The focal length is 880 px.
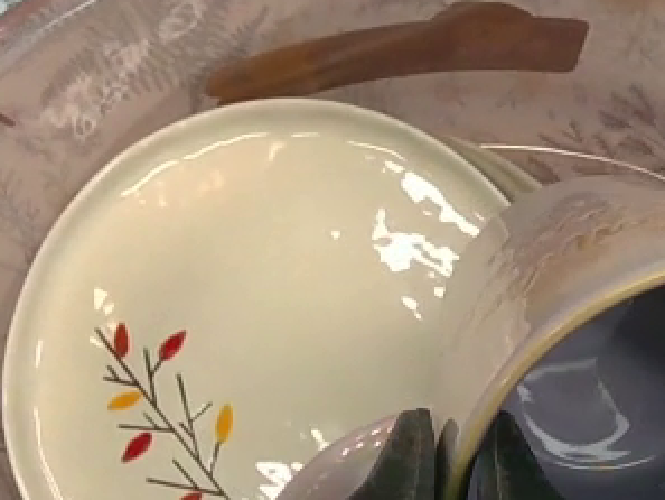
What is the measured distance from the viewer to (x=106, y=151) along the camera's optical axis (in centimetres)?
32.1

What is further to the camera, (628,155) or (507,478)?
(628,155)

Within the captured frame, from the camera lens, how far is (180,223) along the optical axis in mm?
338

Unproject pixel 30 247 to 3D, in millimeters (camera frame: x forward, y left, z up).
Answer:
(352, 112, 0)

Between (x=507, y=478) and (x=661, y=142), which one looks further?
(x=661, y=142)

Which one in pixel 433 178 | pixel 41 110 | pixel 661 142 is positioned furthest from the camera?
pixel 661 142

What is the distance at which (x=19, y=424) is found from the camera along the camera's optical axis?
0.337m

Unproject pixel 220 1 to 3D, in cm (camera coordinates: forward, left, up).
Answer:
(25.9, 3.0, 6.9)

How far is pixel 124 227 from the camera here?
34.0 centimetres

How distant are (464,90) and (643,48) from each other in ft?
0.281

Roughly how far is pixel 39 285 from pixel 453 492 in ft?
0.845

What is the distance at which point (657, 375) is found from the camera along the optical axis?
8.38 inches

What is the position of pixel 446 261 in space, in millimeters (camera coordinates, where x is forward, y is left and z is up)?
(323, -42, -4)

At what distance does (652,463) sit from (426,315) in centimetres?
12.0

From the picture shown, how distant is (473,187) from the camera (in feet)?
1.054

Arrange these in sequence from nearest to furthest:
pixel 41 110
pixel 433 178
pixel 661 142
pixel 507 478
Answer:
1. pixel 507 478
2. pixel 41 110
3. pixel 433 178
4. pixel 661 142

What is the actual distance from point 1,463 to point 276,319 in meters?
0.168

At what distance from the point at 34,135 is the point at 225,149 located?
0.071m

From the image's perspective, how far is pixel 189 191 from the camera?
0.338 m

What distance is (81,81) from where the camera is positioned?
27.1cm

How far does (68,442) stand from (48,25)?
15.3 cm

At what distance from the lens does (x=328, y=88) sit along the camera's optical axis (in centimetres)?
33.5

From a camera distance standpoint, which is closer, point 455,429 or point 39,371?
point 455,429
